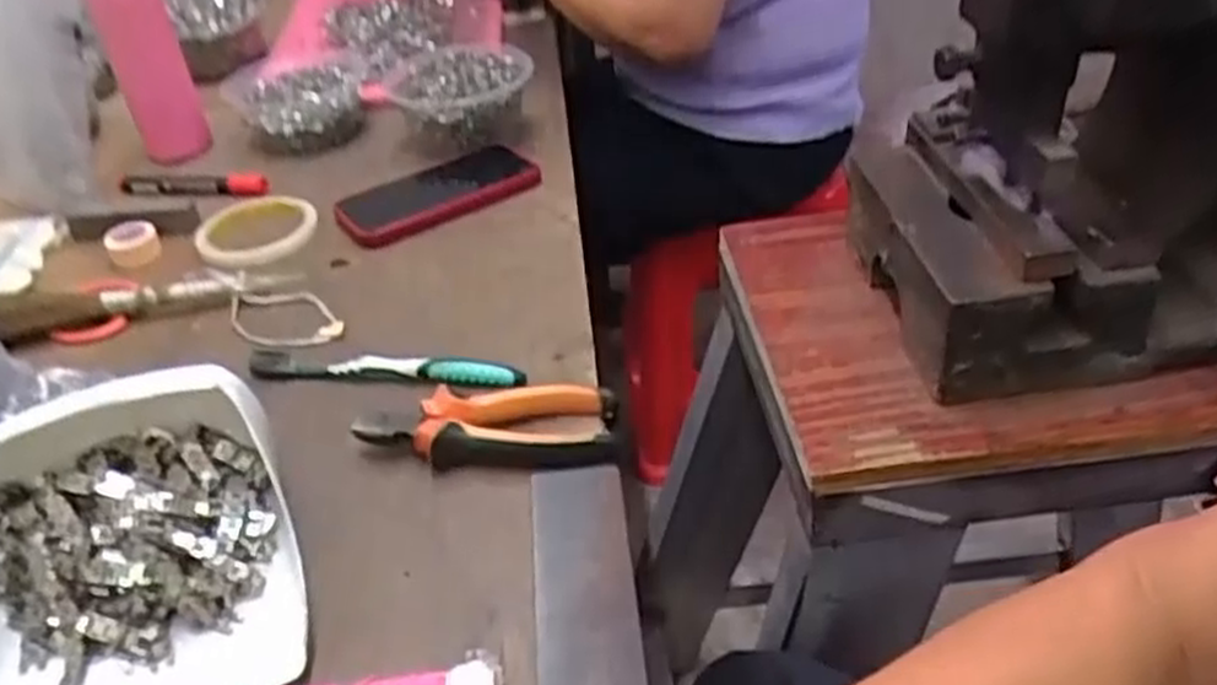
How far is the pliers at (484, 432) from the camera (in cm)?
56.9
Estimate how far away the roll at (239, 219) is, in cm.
80.8
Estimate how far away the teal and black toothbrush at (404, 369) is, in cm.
62.9
